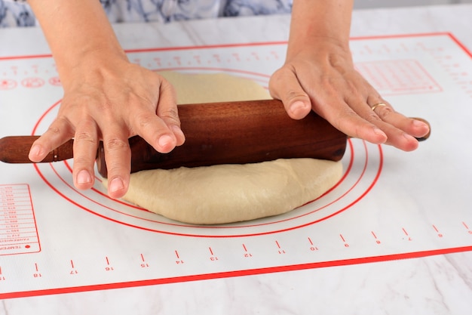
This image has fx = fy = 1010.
[INFO] lens-to-dough at (228,180) distance (meters): 0.805
[INFO] the point at (231,146) distance from viewpoint (meters): 0.817
[INFO] the point at (471,137) distance from lens (meters): 0.930
[INFO] the point at (311,219) depth (meters): 0.808
[INFO] the point at (415,105) range from camera (meters): 0.975
[INFO] true distance the dough at (228,180) to the point at (231,146) (meters): 0.030
